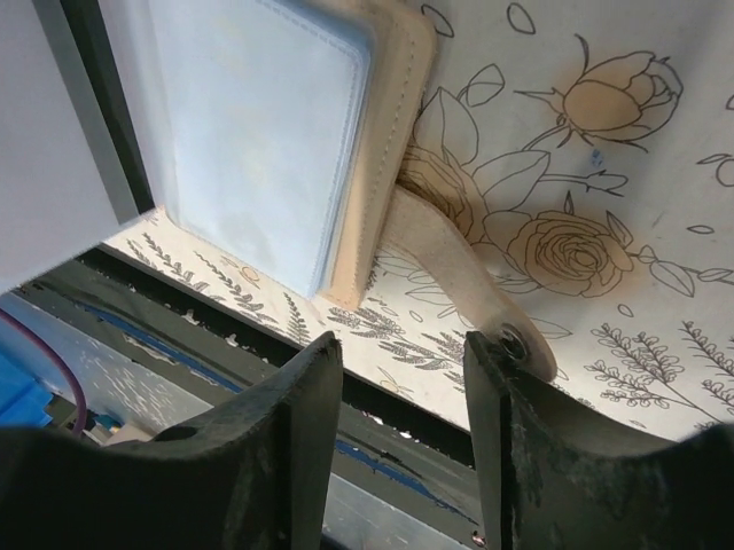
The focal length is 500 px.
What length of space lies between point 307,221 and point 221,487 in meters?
0.09

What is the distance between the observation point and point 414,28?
92 millimetres

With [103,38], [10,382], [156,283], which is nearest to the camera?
[103,38]

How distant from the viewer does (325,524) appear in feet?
1.67

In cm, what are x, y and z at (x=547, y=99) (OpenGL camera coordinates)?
(3.4, 3.3, -9.0)

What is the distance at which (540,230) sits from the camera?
112 mm

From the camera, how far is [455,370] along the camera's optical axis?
0.573 ft

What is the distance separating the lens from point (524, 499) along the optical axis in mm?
72

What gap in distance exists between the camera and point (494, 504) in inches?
3.79

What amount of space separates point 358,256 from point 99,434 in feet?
2.43

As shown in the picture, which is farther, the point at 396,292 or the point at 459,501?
the point at 459,501

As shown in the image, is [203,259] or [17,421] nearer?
[203,259]

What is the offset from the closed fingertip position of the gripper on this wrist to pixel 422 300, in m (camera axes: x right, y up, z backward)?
(0.007, 0.012, -0.006)

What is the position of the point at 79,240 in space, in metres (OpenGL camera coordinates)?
(-0.085, 0.010, -0.154)

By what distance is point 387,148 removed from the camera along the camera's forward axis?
4.41 inches

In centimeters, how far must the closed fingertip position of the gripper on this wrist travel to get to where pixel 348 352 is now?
6.2

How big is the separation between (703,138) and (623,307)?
0.05m

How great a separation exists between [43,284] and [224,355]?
0.15 meters

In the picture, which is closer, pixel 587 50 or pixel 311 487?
pixel 587 50

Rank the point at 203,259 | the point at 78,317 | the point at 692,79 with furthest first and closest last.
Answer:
1. the point at 78,317
2. the point at 203,259
3. the point at 692,79

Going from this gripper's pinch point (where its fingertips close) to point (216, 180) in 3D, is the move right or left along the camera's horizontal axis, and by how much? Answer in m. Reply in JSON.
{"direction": "left", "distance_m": 0.053}

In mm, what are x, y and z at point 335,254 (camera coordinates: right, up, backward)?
(-9, 6, -145)

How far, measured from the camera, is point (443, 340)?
0.540ft

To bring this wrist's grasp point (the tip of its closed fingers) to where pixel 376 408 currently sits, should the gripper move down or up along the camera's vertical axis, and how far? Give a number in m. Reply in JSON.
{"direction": "down", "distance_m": 0.044}

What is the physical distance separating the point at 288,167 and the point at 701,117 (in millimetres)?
89

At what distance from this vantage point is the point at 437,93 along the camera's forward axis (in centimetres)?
10.1
